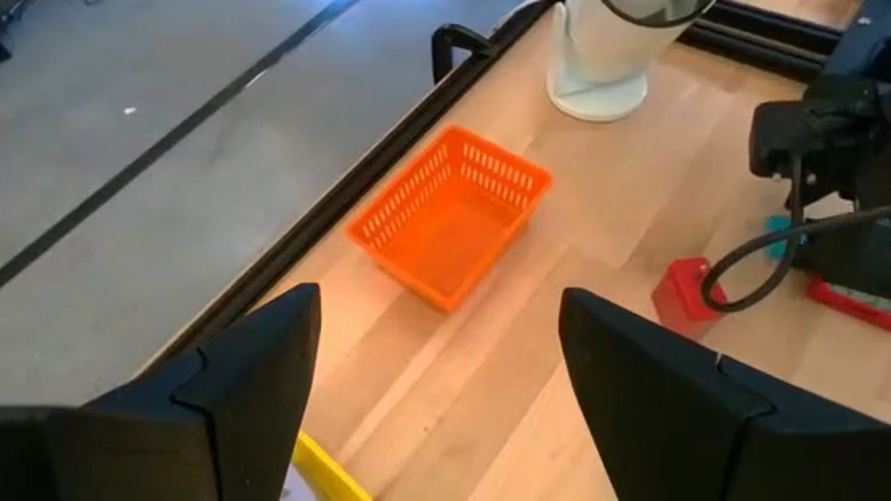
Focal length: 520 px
distance from camera to the red block seen at (691, 317)? Measure in inches. Digits only. -> 14.6
tcp to the orange tray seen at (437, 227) along the approach axis, how far
Measure in inches. Digits only. -> 14.4
Which direction, left or right, aligns the end effector with the red block seen at (691, 317)? -> right
